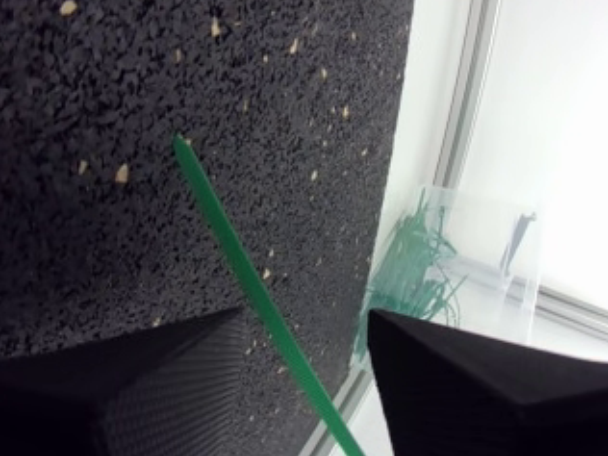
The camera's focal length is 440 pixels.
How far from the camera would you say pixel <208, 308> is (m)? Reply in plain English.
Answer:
Roughly 0.156 m.
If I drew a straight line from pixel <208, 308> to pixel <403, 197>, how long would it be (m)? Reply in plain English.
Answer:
Approximately 0.389 m.
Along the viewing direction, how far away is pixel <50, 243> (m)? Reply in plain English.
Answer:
Roughly 0.083 m.
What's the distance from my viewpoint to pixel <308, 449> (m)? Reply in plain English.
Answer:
Maybe 0.538 m.
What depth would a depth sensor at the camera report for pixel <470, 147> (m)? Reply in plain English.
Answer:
I'd estimate 0.678 m.
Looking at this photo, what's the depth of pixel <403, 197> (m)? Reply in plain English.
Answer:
Estimated at 0.508 m.
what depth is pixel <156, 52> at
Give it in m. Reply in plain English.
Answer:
It's roughly 0.091 m from the lens.
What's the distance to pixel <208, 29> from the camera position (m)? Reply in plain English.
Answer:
About 0.102 m from the camera.
